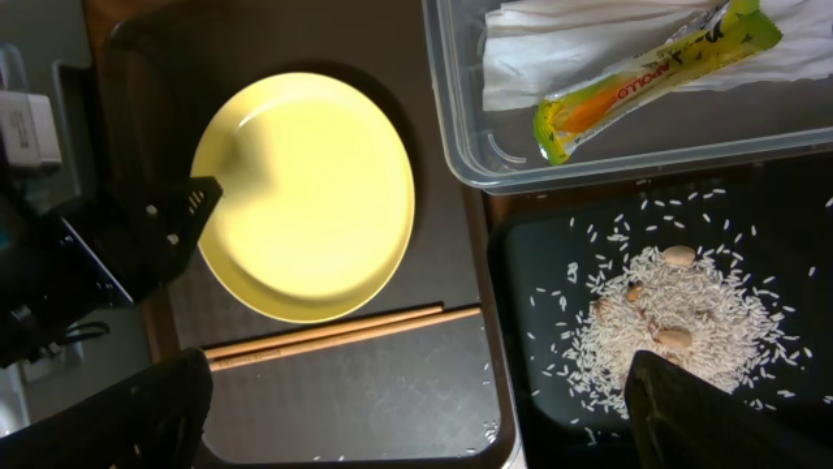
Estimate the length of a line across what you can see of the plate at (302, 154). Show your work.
Physical span ≈ 19.0 cm
Edge pixels: (291, 73), (317, 320)
Apparent span = √((317 - 291)² + (320 - 73)²) = 248 px
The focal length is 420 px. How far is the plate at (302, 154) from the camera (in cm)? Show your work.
Distance = focal length · physical span / apparent span = 420 · 19.0 / 248 = 32.2 cm
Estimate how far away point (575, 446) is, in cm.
29.3
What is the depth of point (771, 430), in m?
0.06
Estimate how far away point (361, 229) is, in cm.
32.1
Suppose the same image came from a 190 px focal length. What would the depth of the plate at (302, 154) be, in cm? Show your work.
Distance = focal length · physical span / apparent span = 190 · 19.0 / 248 = 14.6 cm
